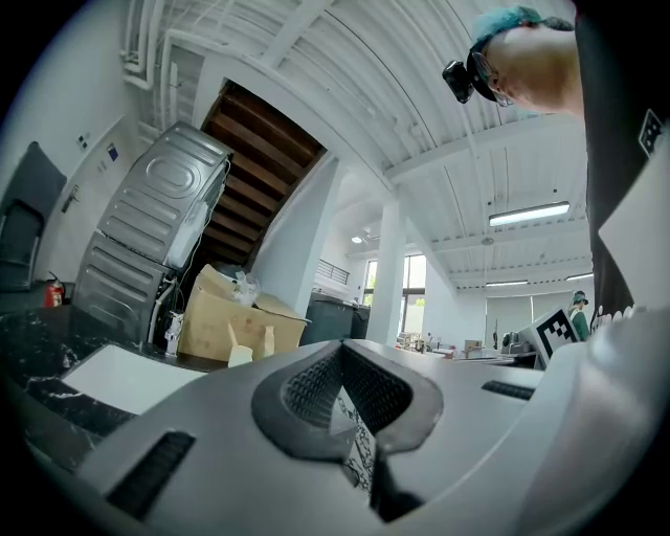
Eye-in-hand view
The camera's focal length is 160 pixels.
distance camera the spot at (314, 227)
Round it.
About 50 in
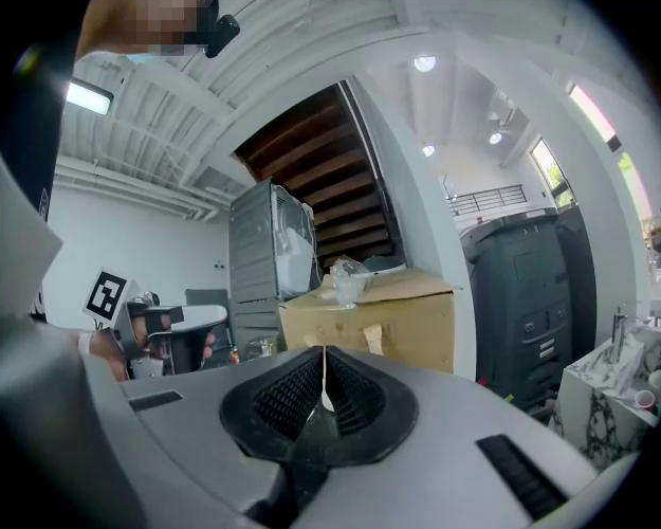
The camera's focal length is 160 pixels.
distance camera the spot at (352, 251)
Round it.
About 97 in
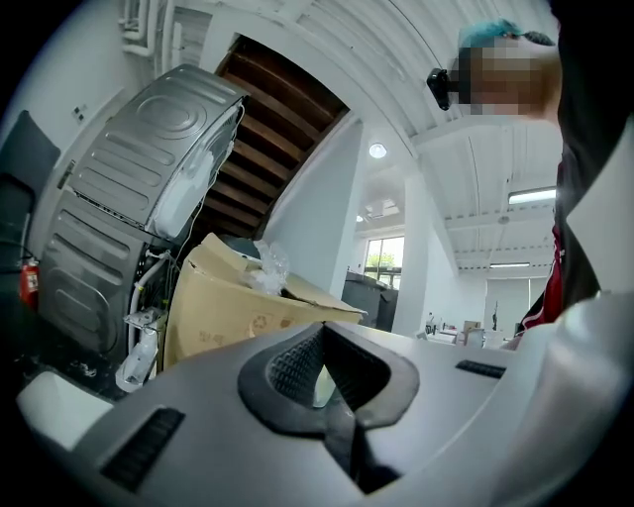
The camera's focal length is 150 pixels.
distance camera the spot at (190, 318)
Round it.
About 9 in
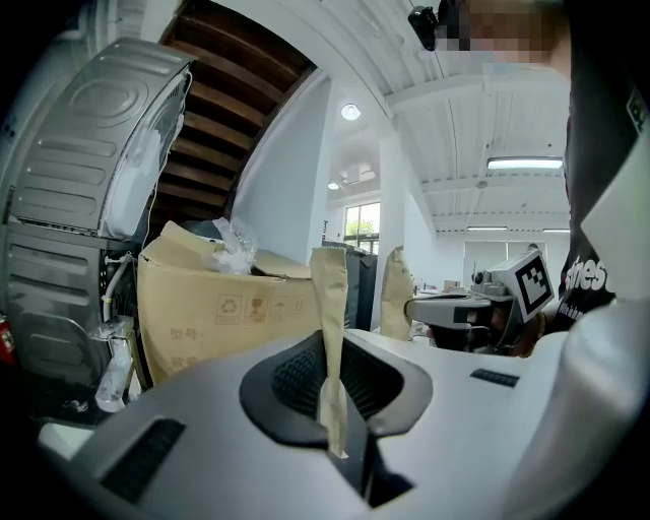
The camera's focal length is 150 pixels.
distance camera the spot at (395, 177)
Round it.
About 53 in
